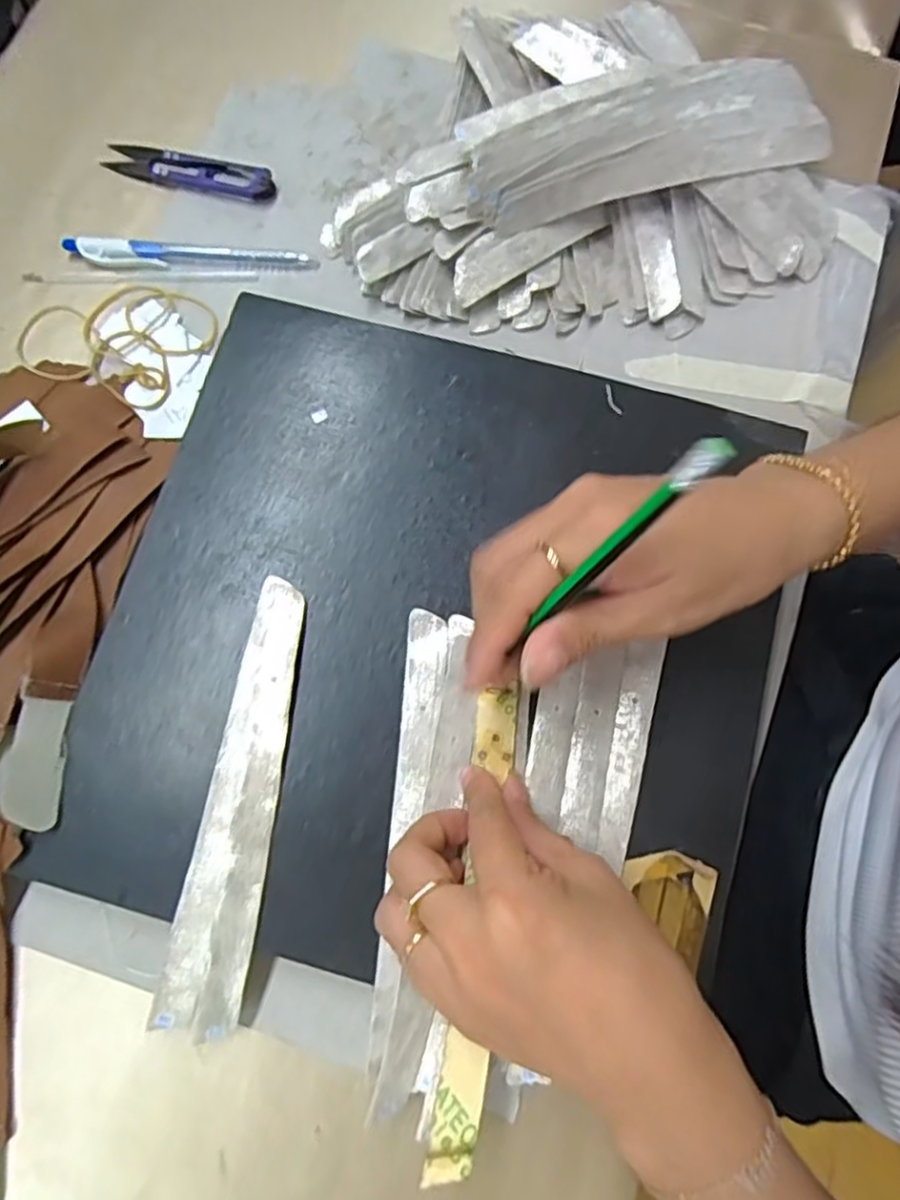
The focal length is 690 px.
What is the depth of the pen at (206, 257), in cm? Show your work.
Edges: (64, 252), (319, 265)
True span across the line of sight ≈ 14.1 cm
Span in pixels = √((319 − 64)² + (265 − 252)²) = 255 px
Distance from the camera = focal length × true span / span in pixels = 690 × 14.1 / 255 = 38.2 cm
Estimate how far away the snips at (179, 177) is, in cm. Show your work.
Edges: (102, 161), (276, 192)
True span across the line of sight ≈ 10.1 cm
Span in pixels = √((276 − 102)² + (192 − 161)²) = 177 px
Distance from the camera = focal length × true span / span in pixels = 690 × 10.1 / 177 = 39.4 cm
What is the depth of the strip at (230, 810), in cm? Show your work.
Edges: (300, 593), (188, 1036)
True span across the line of sight ≈ 20.2 cm
Span in pixels = √((300 − 188)² + (1036 − 593)²) = 457 px
Distance from the camera = focal length × true span / span in pixels = 690 × 20.2 / 457 = 30.5 cm
